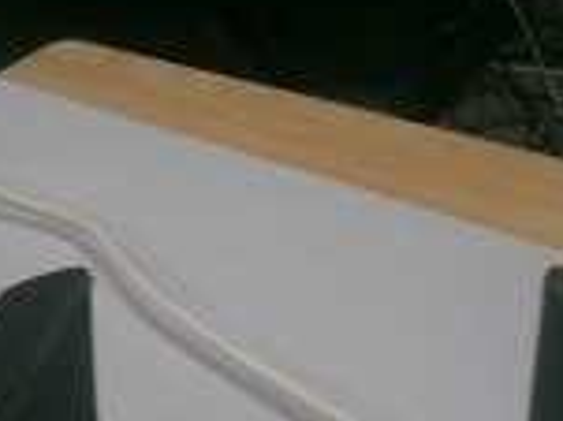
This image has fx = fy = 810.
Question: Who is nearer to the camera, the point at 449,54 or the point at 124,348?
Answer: The point at 124,348

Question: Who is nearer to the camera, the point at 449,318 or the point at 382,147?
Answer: The point at 449,318

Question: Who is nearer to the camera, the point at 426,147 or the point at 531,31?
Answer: The point at 426,147

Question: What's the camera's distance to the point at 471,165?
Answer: 47.7 centimeters

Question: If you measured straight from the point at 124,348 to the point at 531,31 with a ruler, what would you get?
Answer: 179.4 centimeters

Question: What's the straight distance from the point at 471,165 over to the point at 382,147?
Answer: 5.6 centimeters

